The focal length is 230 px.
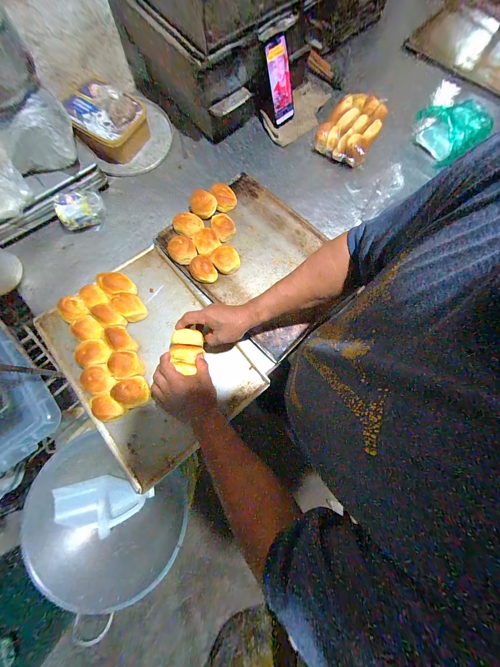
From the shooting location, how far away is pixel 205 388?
45.1 cm

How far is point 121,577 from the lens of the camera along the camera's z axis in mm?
633

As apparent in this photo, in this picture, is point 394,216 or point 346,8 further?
point 346,8

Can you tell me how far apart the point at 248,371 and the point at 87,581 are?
2.299 feet

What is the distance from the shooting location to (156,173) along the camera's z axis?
671 millimetres

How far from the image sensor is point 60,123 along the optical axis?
50.3 centimetres

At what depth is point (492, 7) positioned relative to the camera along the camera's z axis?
83.6cm

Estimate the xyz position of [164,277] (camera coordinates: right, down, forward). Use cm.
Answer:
(-20.7, -13.5, 56.6)

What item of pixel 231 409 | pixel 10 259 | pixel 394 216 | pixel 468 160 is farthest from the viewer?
pixel 10 259

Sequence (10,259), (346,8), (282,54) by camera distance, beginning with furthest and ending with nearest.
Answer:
(346,8) > (282,54) > (10,259)

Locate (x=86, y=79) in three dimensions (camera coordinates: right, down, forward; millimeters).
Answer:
(-442, -685, 628)

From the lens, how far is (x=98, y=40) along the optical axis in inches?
23.24

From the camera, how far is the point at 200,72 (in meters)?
0.553

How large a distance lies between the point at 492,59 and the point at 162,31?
1271mm

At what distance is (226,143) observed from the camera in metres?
0.707

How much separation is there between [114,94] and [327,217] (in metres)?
0.640

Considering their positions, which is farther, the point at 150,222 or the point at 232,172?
the point at 232,172

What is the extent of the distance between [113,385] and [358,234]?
1.733ft

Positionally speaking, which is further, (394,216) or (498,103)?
(498,103)

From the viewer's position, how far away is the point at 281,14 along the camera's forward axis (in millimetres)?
518

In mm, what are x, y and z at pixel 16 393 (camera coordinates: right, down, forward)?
(-549, 141, 547)

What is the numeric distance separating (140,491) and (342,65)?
144.7 centimetres

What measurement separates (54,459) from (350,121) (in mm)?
1280
